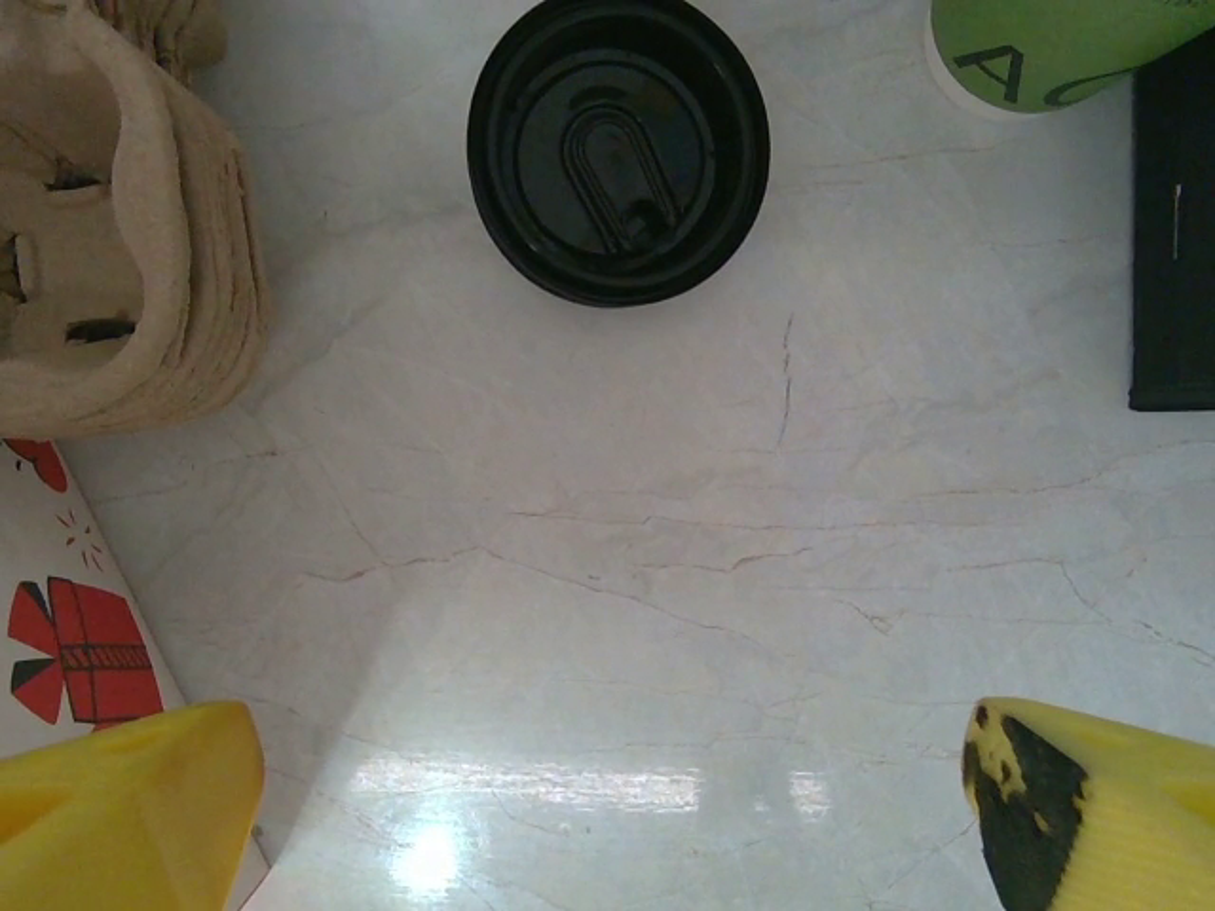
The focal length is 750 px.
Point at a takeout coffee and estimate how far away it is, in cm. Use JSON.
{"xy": [621, 147], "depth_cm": 23.4}
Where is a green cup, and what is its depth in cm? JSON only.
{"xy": [1035, 44], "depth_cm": 20.3}
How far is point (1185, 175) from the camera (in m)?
0.227
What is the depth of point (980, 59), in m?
0.224
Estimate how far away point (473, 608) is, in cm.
27.0
